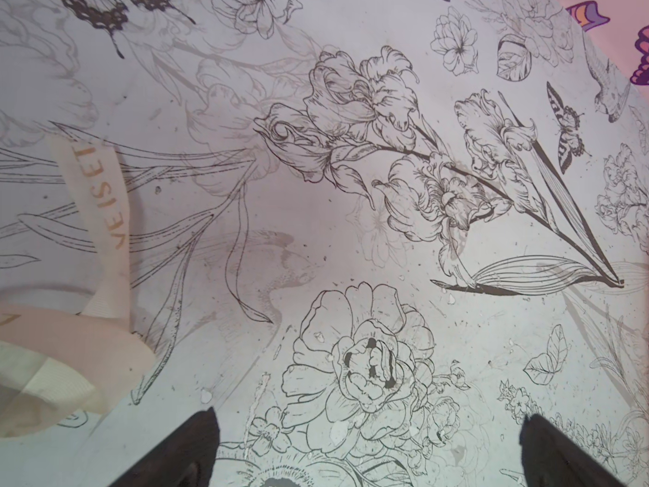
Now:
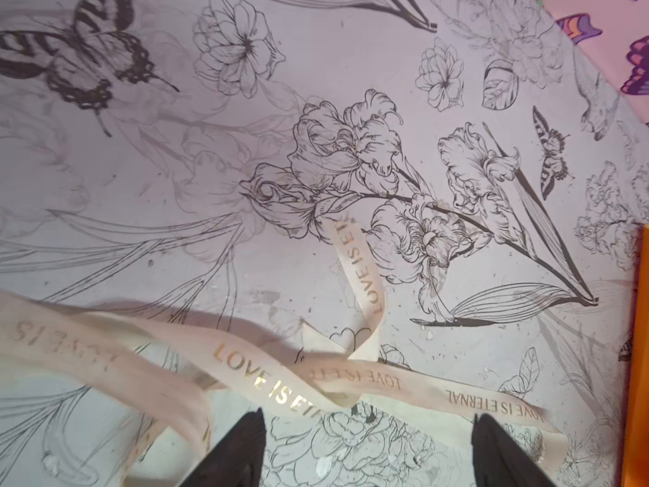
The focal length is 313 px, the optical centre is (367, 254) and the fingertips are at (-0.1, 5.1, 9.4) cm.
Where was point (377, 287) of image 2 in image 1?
[395, 242]
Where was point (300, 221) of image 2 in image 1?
[315, 165]
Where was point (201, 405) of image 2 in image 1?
[206, 348]
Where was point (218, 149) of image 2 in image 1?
[232, 84]
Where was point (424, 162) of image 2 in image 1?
[441, 122]
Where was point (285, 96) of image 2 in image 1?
[301, 41]
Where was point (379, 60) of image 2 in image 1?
[394, 20]
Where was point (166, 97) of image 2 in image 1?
[182, 27]
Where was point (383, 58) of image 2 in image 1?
[398, 18]
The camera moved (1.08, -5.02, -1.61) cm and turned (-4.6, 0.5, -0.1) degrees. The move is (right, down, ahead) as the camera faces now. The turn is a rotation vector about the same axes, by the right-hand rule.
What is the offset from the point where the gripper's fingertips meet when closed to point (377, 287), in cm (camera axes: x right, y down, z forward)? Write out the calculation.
Match in image 1: (395, 242)
Lens distortion: small
Corrected for the turn = (395, 242) rotated by (4.6, -0.5, 0.1) degrees = (392, 217)
Disparity in y = 217 − 287 = -70 px
Pixels from centre = 217 − 254 = -37 px
Depth = (focal length × move down − pixels from centre × move ahead) / disparity = (313 × (-5.02) − (-37) × (-1.61)) / (-70) = (-1571.26 − 59.57) / (-70) = -1630.83 / (-70) = 23.3 cm
Right of the camera ≈ 0.7 cm
Down from the camera ≈ 2.3 cm
From the fingertips = (right, down, depth) − fingertips = (0.7, 2.3, 23.3) − (-0.1, 5.1, 9.4) = (0.8, -2.8, 13.9) cm
If I closed now, would that point be between the fingertips? no
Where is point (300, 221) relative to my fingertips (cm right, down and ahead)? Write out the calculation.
Match in image 1: (315, 165)
Lens distortion: small
Corrected for the turn = (315, 165) rotated by (4.6, -0.5, 0.1) degrees = (311, 137)
Disparity in y = 137 − 221 = -84 px
Pixels from centre = 137 − 254 = -117 px
Depth = (focal length × move down − pixels from centre × move ahead) / disparity = (313 × (-5.02) − (-117) × (-1.61)) / (-84) = (-1571.26 − 188.37) / (-84) = -1759.63 / (-84) = 20.9 cm
Right of the camera = (x − centre x) × depth / focal length = (300 − 367) × 20.9 / 313 = -4.5 cm
Down from the camera = (y − centre y) × depth / focal length = (221 − 254) × 20.9 / 313 = -2.2 cm
From the fingertips = (right, down, depth) − fingertips = (-4.5, -2.2, 20.9) − (-0.1, 5.1, 9.4) = (-4.4, -7.3, 11.5) cm
If I closed now, would that point be between the fingertips? no
